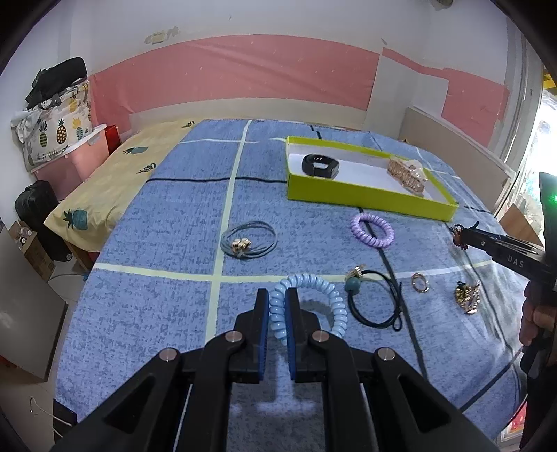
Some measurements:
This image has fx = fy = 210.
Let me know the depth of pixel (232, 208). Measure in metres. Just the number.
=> 0.235
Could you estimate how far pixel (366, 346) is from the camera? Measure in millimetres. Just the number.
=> 136
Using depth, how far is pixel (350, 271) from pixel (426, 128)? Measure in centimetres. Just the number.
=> 140.5
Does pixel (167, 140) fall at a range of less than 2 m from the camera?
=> yes
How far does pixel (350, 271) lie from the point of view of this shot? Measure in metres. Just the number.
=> 0.173
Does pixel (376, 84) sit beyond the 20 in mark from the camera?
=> yes
